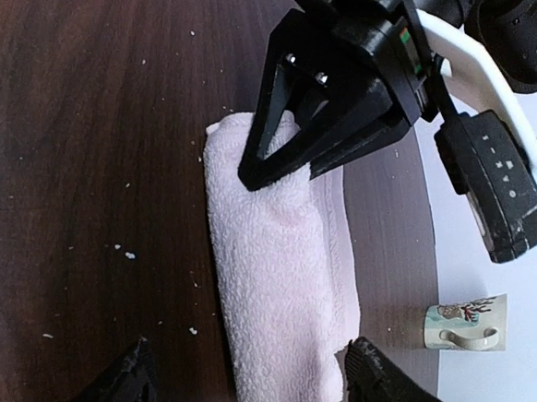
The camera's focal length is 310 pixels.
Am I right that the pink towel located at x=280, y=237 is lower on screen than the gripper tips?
No.
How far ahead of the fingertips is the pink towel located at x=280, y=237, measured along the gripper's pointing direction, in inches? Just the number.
2.1
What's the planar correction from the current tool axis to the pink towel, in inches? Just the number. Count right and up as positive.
(0.5, 0.5)
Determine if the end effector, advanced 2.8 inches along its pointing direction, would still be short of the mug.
Yes.
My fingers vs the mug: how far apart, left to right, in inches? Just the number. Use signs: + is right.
13.1
